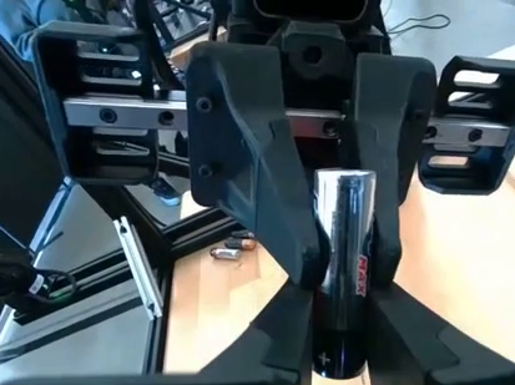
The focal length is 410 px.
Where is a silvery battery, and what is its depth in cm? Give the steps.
Pixel: (343, 186)
Opposite edges: (345, 170), (345, 330)
Span in the image = 330 - 170 = 160 px
True span ≈ 3.6 cm
Distance = focal length · true span / span in the image = 410 · 3.6 / 160 = 9.2 cm
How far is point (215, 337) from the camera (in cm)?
50.2
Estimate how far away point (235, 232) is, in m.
0.630
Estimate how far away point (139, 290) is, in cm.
63.5
